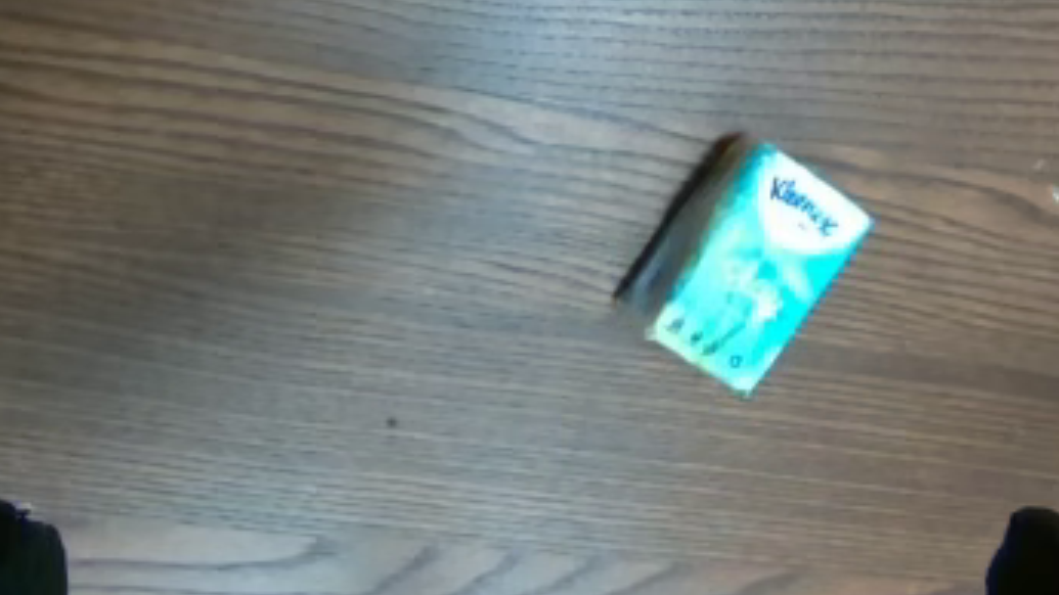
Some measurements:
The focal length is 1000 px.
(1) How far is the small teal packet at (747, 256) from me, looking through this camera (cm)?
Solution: About 32.4cm from the camera.
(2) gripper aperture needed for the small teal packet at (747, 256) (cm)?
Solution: That'd be about 5.4cm.
